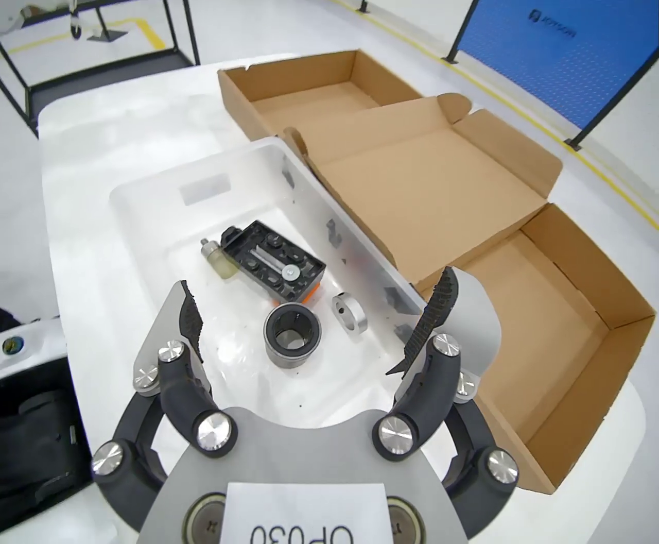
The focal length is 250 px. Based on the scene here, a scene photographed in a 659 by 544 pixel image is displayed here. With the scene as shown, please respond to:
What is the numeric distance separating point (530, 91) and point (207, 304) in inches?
120.57

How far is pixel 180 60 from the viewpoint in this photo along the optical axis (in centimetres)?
115.3

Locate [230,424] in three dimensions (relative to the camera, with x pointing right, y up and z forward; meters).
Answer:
(-0.019, -0.035, 0.059)

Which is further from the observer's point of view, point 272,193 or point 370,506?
point 272,193

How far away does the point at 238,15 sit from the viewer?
7.605 ft

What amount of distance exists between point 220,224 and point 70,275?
0.602ft

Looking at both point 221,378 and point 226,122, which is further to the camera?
point 226,122

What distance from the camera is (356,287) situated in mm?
294

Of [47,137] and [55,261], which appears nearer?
[55,261]

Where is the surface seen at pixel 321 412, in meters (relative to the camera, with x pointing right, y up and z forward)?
(0.009, -0.137, 0.250)

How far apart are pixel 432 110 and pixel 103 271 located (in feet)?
1.895

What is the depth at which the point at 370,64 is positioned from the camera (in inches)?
19.43

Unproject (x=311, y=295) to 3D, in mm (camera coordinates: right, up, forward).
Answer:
(-2, -24, 305)

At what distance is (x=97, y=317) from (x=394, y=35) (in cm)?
376.4

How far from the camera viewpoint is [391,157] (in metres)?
0.367

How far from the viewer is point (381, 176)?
0.342m

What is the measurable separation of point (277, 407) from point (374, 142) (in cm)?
38.8

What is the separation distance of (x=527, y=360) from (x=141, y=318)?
0.472 metres

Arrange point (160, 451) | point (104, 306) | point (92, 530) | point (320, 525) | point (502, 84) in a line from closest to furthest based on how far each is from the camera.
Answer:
point (320, 525) → point (160, 451) → point (104, 306) → point (92, 530) → point (502, 84)

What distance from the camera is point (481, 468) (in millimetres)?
63

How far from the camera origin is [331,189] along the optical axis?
0.898 ft

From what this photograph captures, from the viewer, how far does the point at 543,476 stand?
184 millimetres

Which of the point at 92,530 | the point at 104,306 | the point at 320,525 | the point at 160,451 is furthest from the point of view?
the point at 92,530
